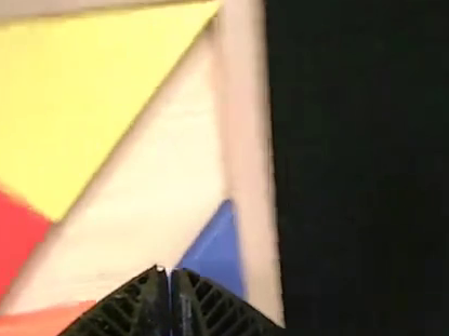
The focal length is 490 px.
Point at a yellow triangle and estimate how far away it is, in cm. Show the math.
Position in the image: (30, 101)
Opposite edges: (40, 18), (63, 215)
Size in pixels = √((63 - 40)² + (215 - 18)²) = 198 px
Real size ≈ 5.3 cm
Depth = focal length × real size / size in pixels = 490 × 5.3 / 198 = 13.1 cm
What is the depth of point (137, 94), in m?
0.139
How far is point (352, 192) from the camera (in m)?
0.161
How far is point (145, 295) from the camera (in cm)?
11.5
